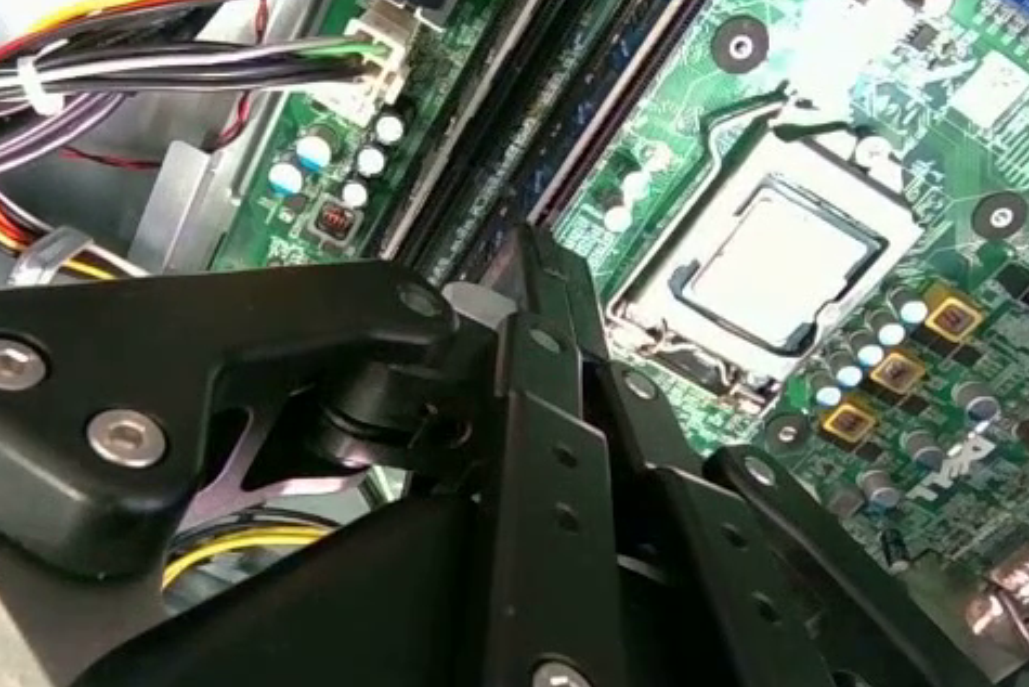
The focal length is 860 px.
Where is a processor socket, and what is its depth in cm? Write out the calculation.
Pixel: (789, 237)
Endpoints: (669, 367), (854, 163)
Size in the image = √((854 - 669)² + (367 - 163)²) = 275 px
True size ≈ 6.6 cm
Depth = focal length × true size / size in the image = 860 × 6.6 / 275 = 20.6 cm
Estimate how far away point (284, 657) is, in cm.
6.6
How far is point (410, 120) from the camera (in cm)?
19.0
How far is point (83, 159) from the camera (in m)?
0.221
